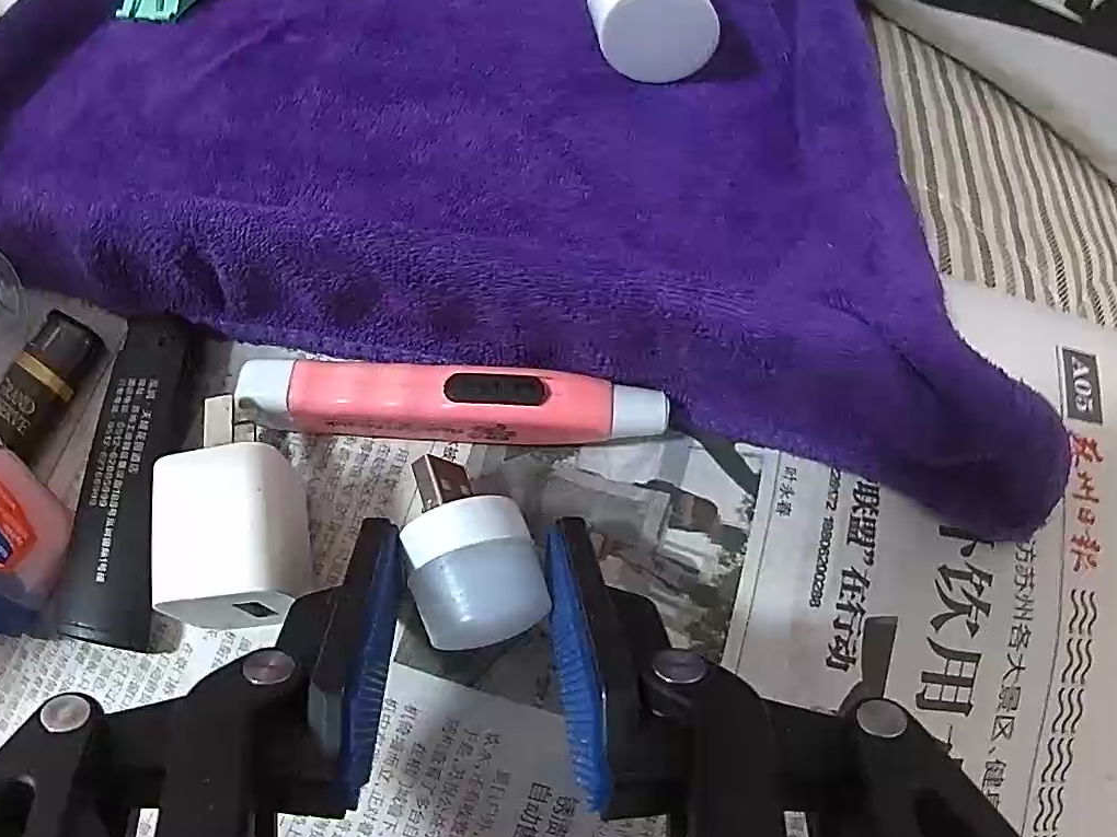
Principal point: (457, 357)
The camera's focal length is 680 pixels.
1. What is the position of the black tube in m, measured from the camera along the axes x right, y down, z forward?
(-0.074, 0.026, 0.129)
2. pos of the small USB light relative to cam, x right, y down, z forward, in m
(0.000, 0.032, 0.104)
